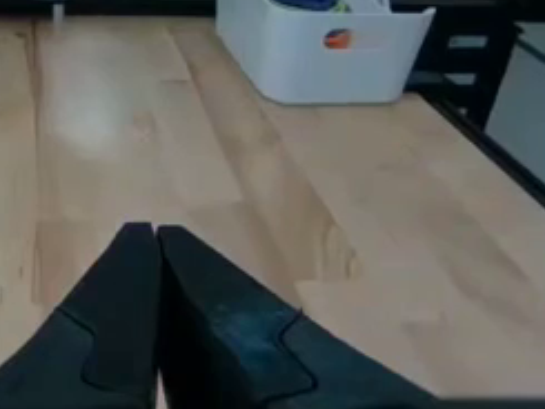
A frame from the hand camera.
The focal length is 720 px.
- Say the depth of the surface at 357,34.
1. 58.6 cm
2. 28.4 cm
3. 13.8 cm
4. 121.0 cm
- 1.
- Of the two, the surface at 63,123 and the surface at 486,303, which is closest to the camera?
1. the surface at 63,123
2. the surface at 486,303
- 2.
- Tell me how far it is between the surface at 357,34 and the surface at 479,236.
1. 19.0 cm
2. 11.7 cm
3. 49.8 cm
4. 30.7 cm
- 1.
